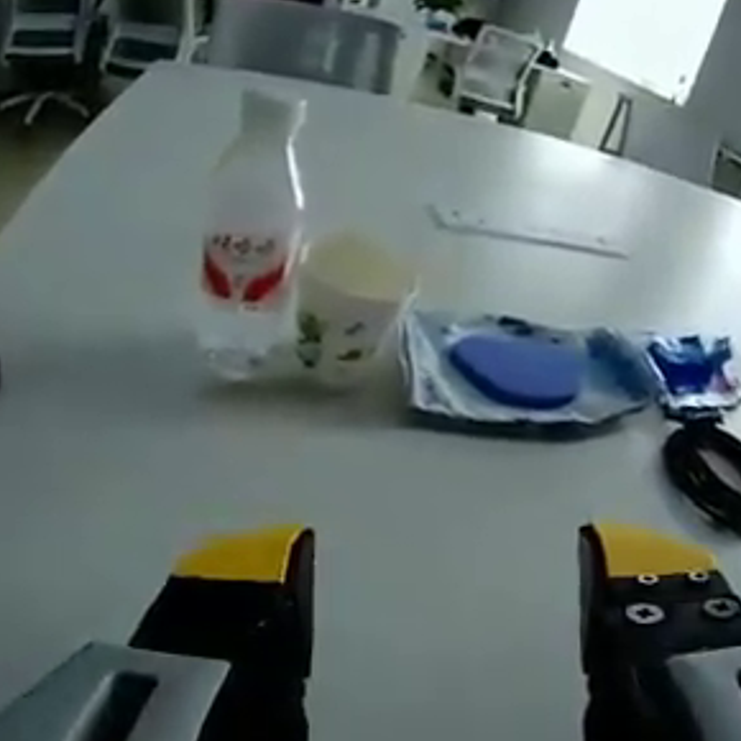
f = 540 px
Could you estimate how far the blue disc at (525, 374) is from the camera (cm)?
Close to 39.8 cm.
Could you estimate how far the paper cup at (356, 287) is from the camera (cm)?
Close to 32.0 cm.
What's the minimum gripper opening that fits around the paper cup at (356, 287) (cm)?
Maybe 5.9 cm.
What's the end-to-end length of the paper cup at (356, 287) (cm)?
Maybe 9.2 cm.
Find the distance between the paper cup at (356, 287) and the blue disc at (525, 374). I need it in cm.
Looks like 15.1 cm.
